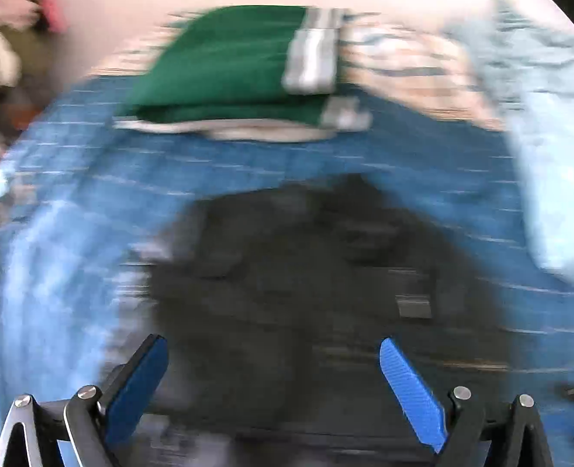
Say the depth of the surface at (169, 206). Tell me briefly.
The surface at (169, 206) sits about 0.344 m away.

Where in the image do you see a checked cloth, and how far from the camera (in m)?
(409, 74), 0.532 m

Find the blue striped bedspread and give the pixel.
(67, 241)

